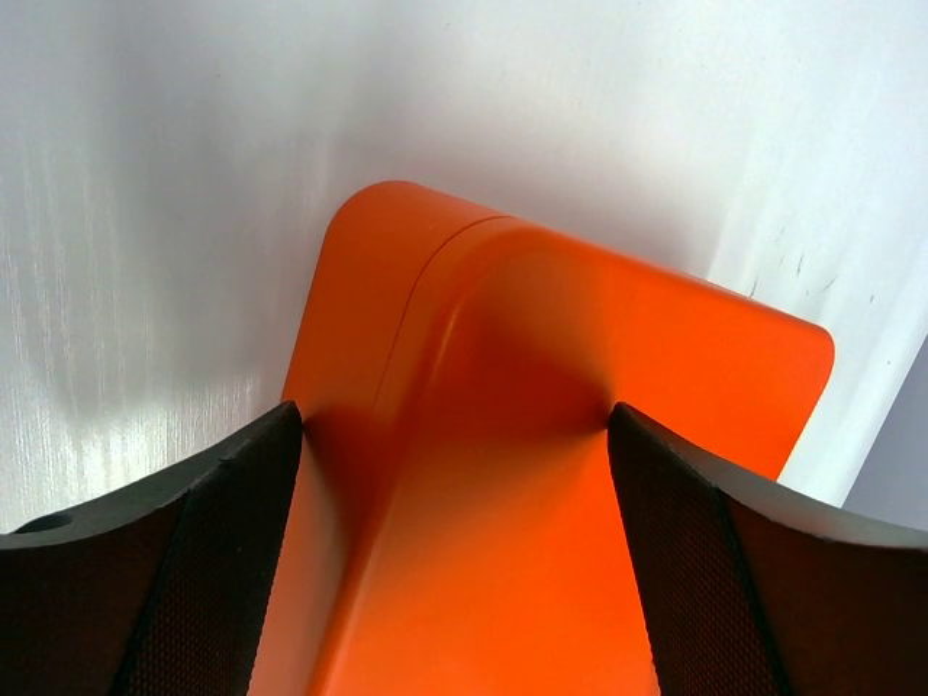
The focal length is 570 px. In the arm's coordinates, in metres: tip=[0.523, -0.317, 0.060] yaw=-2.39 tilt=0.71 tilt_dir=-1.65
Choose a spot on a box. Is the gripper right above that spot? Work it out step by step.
Box: pixel (580, 332)
Spot straight below the gripper: (452, 420)
Error right in the image: about 0.018 m
Error up in the image: about 0.030 m
Image right, in the arm's axes = (cos(yaw), sin(yaw)) = (cos(-2.39), sin(-2.39)) = (-0.731, -0.683)
Image up, in the arm's axes = (-sin(yaw), cos(yaw)) = (0.683, -0.731)
Move = error right * image right + error up * image up = 0.018 * (-0.731, -0.683) + 0.030 * (0.683, -0.731) = (0.007, -0.034) m
Goal = tip + move = (0.523, -0.317) + (0.007, -0.034) = (0.530, -0.351) m
Length of the move = sqrt(0.007^2 + (-0.034)^2) = 0.035 m
Lined up (within 0.02 m)? 0.035 >= 0.02, so no
